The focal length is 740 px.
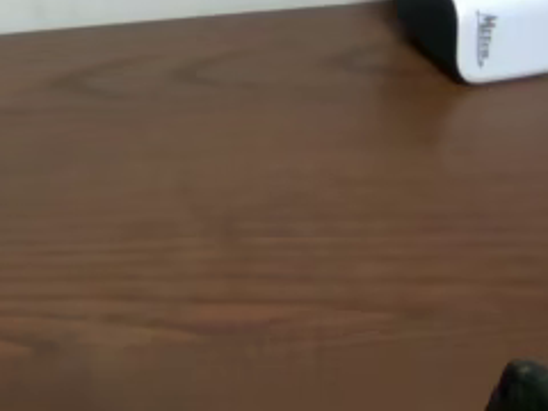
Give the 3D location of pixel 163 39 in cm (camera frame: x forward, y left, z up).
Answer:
(57.0, 8.7, 13.0)

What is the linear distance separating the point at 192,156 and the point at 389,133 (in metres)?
0.120

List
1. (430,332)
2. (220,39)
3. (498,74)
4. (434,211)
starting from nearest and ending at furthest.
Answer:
1. (430,332)
2. (434,211)
3. (498,74)
4. (220,39)

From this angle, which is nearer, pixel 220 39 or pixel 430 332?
pixel 430 332

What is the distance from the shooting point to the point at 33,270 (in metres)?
0.357

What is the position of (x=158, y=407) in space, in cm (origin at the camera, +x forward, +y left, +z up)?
(29.8, 4.7, -8.0)

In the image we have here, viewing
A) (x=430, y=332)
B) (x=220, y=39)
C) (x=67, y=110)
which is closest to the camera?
(x=430, y=332)

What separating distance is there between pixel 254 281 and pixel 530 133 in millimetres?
210

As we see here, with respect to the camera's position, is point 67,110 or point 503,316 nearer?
point 503,316

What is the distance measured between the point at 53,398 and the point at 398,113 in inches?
11.32

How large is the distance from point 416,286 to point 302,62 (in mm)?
233

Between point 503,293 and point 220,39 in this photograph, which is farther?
point 220,39

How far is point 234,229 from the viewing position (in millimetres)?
389

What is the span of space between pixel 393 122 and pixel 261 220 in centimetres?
13.0

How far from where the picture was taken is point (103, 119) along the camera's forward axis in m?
0.472

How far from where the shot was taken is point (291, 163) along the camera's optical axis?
43.9cm

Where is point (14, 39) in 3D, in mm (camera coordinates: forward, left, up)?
(568, 209, 133)

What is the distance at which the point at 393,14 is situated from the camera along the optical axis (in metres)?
0.612

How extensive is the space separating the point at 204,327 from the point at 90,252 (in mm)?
77

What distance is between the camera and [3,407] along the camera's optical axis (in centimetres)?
29.2

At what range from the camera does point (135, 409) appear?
11.67 inches

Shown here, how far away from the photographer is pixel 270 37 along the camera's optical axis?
0.575m

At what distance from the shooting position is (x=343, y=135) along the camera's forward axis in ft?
1.520
